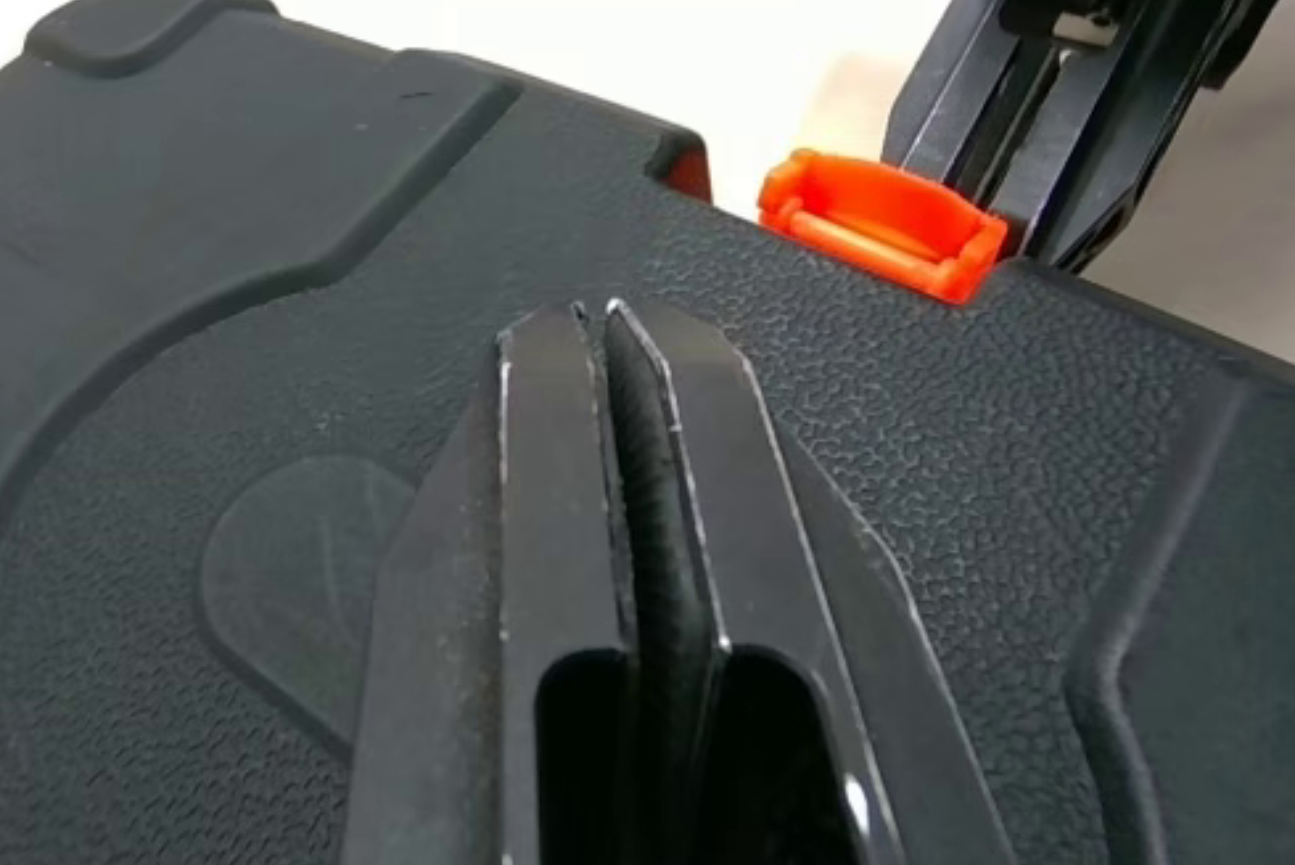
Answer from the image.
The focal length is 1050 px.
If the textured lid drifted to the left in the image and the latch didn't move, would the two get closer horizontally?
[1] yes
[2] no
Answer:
[2] no
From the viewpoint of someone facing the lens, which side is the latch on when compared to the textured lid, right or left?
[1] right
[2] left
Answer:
[2] left
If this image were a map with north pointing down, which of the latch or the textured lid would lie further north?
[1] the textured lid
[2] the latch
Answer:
[1] the textured lid
